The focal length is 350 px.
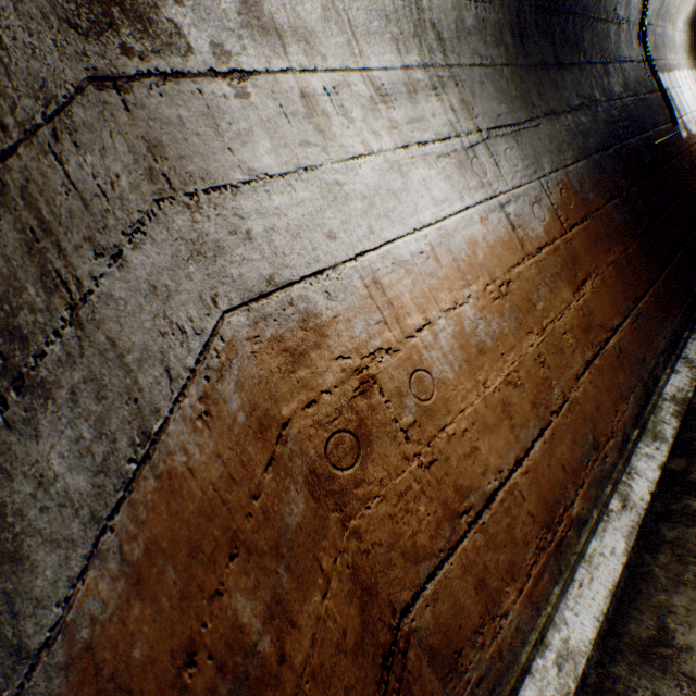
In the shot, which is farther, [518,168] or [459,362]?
[518,168]

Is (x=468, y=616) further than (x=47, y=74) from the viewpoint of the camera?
Yes

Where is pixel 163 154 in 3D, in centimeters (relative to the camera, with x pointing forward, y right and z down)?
(94, -50, -52)

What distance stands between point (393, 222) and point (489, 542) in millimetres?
1193

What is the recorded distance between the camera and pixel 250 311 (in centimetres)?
96

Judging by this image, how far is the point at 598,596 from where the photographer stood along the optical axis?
4.28 ft

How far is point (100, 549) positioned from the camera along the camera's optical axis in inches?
27.6

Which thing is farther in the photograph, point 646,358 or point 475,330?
point 646,358

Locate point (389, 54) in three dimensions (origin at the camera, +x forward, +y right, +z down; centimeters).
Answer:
(148, 18, -125)

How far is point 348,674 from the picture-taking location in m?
0.88

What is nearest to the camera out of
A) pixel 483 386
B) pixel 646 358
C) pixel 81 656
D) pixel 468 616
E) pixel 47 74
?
pixel 81 656

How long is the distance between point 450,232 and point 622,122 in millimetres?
2684

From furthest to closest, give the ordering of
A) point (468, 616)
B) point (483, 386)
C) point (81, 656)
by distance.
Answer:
point (483, 386)
point (468, 616)
point (81, 656)

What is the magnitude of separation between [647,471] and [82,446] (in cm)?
227

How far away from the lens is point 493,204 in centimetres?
167

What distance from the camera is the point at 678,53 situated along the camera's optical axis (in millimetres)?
4402

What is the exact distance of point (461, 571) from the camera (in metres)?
1.12

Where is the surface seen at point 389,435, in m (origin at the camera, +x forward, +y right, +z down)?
(1.10, 0.13, 0.28)

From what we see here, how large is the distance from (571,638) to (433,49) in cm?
249

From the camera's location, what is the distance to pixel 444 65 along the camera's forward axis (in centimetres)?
169

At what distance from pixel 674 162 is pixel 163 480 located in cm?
488

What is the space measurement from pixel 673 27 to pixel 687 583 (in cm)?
619

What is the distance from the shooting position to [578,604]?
50.4 inches
